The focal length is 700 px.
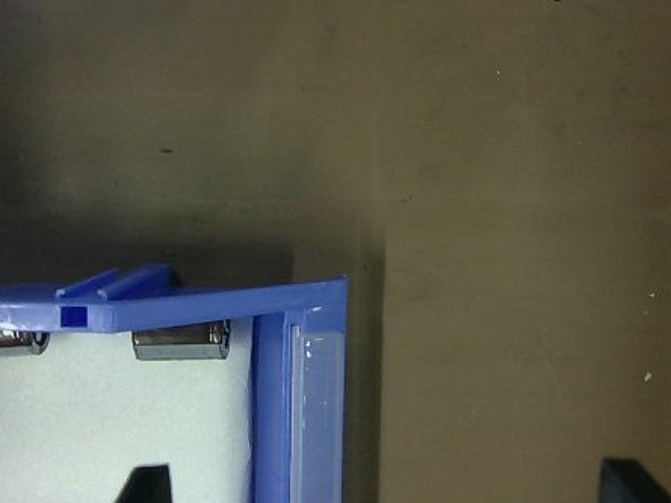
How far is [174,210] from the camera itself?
0.405m

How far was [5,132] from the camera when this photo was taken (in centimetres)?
39.9

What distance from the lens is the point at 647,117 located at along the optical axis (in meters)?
0.402

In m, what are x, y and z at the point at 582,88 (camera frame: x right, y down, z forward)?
(0.142, -0.094, 0.400)

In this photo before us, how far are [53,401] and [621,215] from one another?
0.347 metres

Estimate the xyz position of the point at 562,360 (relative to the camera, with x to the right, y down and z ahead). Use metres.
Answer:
(0.135, 0.064, 0.417)

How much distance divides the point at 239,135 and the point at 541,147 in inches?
6.89

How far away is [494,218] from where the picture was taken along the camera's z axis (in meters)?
0.408

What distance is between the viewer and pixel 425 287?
0.412 metres

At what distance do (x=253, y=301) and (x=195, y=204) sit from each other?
0.374 ft

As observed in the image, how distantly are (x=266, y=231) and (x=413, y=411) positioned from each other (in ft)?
0.452

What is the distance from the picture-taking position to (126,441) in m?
0.409

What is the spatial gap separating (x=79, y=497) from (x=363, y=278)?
209 millimetres

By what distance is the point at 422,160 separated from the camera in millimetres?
404

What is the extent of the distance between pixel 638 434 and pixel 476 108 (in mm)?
217

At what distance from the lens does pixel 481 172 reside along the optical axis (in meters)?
0.405

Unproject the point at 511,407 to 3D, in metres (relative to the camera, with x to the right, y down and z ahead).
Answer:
(0.105, 0.092, 0.420)

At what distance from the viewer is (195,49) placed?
1.298 ft
